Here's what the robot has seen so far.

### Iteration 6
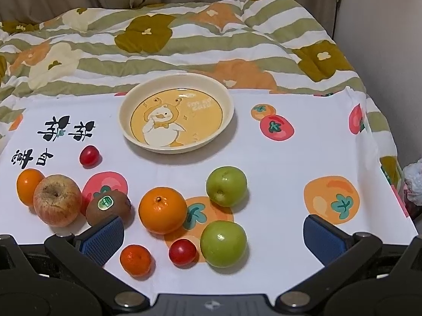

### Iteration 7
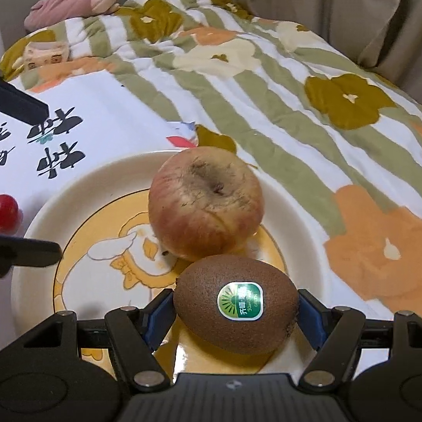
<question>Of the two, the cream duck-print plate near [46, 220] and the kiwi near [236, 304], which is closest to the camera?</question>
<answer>the kiwi</answer>
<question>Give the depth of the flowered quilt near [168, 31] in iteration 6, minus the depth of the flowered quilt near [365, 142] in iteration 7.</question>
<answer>16.5 inches</answer>
